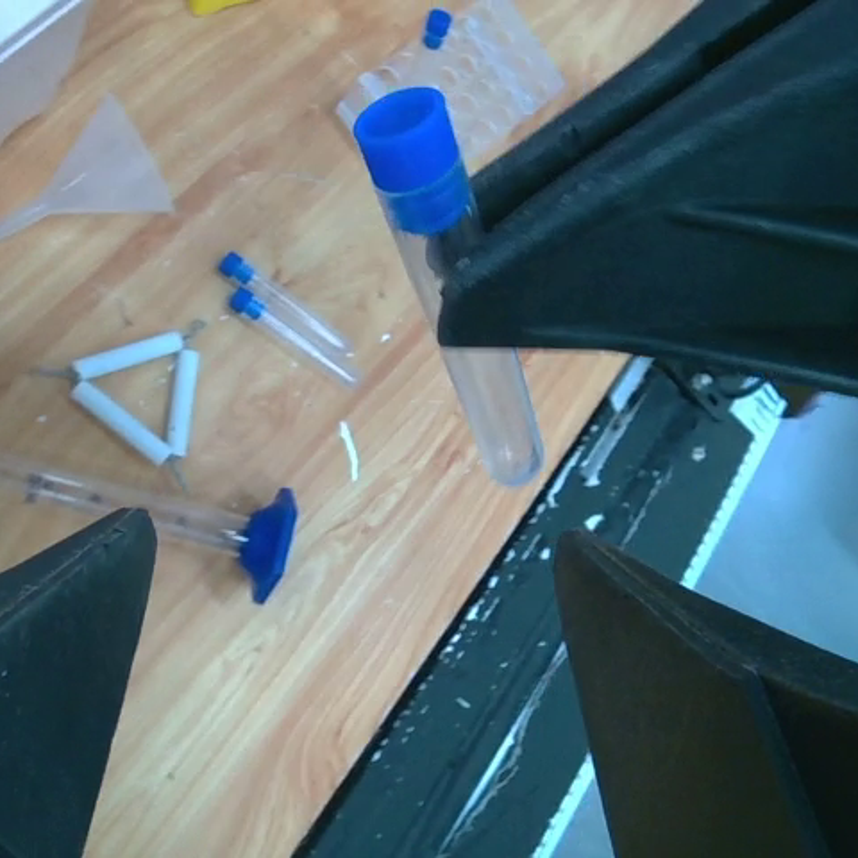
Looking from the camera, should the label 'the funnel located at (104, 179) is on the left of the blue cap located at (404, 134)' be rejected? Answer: no
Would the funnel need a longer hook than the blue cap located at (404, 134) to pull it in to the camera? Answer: yes
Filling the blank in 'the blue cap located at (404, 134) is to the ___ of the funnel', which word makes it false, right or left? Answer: left
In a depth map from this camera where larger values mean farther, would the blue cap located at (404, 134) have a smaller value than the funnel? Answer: yes
